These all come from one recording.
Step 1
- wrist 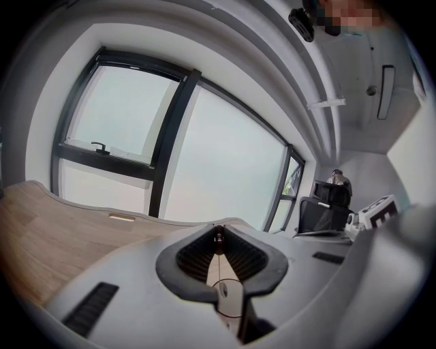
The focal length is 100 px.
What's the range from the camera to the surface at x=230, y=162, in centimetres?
104 centimeters

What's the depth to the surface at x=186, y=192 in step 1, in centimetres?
86 centimeters

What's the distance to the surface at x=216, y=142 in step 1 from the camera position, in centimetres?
93 centimeters

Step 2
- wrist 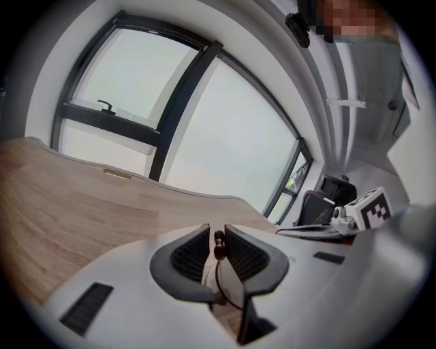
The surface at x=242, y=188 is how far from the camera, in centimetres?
119 centimeters

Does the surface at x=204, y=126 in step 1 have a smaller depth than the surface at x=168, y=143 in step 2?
No

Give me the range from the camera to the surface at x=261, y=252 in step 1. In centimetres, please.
5 centimeters

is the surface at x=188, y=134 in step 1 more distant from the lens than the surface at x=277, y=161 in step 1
No

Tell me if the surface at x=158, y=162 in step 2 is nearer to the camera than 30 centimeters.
No

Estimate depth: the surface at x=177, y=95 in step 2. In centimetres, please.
53 centimeters

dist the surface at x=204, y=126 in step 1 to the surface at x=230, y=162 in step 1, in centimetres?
44 centimeters

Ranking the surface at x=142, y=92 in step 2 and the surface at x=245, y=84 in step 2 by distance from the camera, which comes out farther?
The surface at x=245, y=84 in step 2

